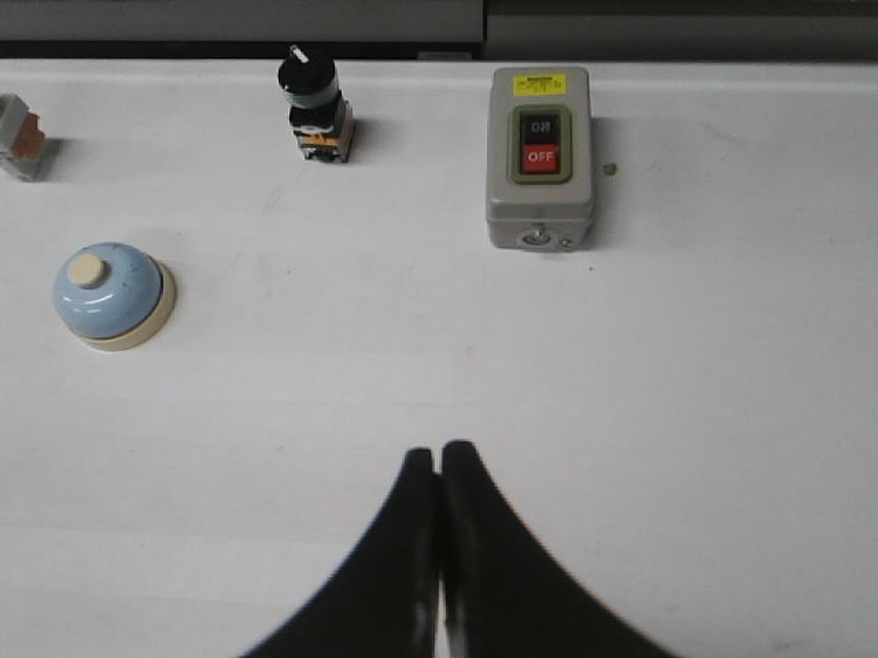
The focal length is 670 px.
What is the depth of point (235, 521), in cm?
35.1
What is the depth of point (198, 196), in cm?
44.1
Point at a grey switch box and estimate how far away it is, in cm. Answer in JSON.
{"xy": [541, 192], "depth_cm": 36.5}
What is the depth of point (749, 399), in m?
0.358
